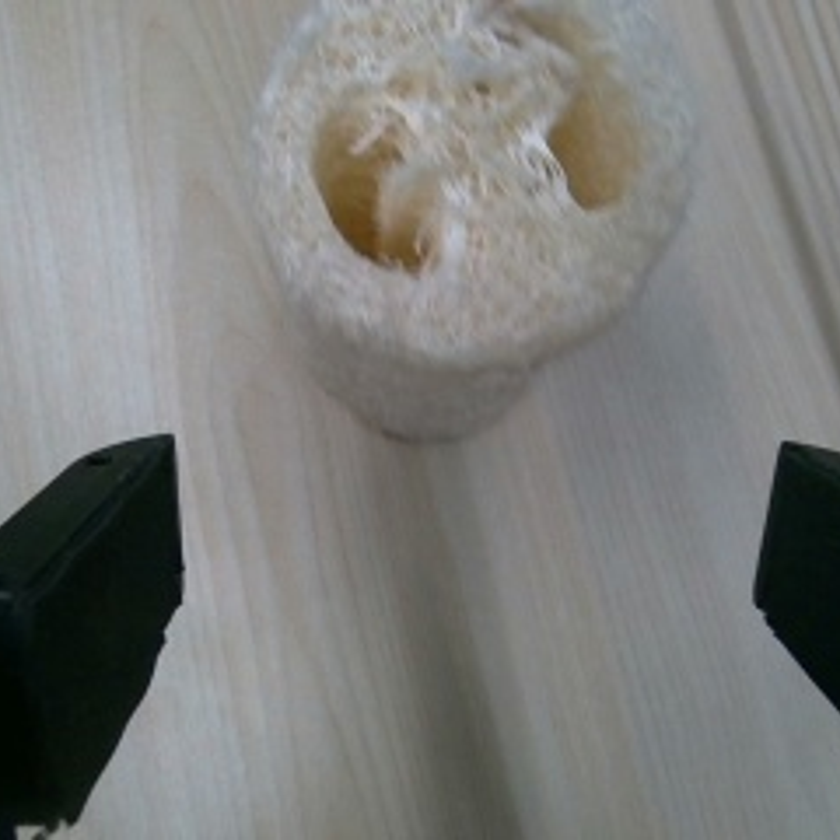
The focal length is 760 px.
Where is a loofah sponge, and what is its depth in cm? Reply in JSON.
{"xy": [474, 124], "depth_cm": 10.2}
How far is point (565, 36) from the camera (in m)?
0.102
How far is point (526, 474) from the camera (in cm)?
17.7
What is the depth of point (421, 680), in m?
0.171
